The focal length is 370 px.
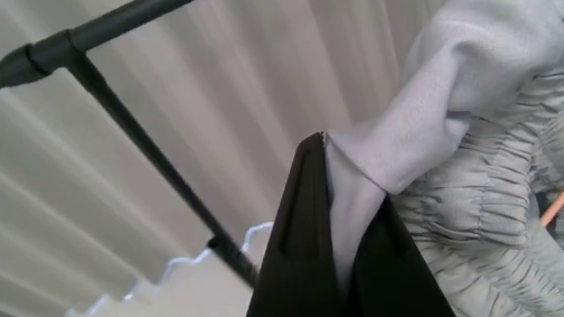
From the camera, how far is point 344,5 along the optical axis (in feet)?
3.40

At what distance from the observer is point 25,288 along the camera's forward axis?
1.42 meters

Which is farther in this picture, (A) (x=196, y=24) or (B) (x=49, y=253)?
(B) (x=49, y=253)

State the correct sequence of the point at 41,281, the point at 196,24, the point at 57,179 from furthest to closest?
the point at 41,281 → the point at 57,179 → the point at 196,24

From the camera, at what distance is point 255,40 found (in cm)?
103.9

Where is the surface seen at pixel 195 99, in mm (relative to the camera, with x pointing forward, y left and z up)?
(1120, 263, 182)

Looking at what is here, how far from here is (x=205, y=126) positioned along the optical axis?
1192 mm

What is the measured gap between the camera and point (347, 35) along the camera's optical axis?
109.7 centimetres

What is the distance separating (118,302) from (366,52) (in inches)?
56.51

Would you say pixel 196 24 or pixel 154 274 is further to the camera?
pixel 154 274

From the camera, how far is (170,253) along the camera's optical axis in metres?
1.56

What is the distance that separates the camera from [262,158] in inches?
52.32

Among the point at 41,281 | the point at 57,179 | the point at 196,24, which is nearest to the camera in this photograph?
the point at 196,24

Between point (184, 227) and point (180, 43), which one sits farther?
point (184, 227)

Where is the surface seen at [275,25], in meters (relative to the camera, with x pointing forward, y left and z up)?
(1.025, 0.016, 0.378)

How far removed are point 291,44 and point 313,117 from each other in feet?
0.94

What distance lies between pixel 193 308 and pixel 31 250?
0.60 metres

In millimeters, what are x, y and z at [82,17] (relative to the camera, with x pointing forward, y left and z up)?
(896, 488, 346)

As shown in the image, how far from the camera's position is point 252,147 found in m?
1.28

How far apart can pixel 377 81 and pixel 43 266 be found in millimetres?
1382

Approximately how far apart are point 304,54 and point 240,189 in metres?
0.58

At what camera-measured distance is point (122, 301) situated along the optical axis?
5.162 ft

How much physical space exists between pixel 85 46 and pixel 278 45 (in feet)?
2.42
